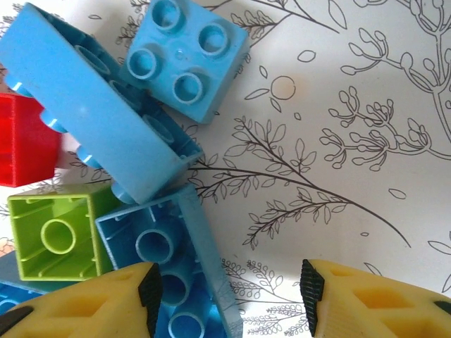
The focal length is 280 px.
Q: If the upturned lime brick located at (53, 236) had been mistakenly moved to exactly where the square blue brick located at (187, 59) is, which way would it need to go back in the image, left or right?
A: left
Q: To make the square blue brick located at (187, 59)'s bounding box enclose the upturned lime brick located at (53, 236) as well, do you extend it on the left or right side?
A: left
Q: Would shifting the upturned blue brick located at (170, 261) a little to the left in the picture bring it closer to the red brick located at (25, 141) there?
A: yes
Q: Turn this picture upside down. Is the long blue brick located at (92, 105) then on the right or left of the upturned blue brick located at (170, 261)?
A: right
Q: Which has less clearance from the photo's bottom edge, the upturned lime brick located at (53, 236) or the red brick located at (25, 141)?
A: the upturned lime brick
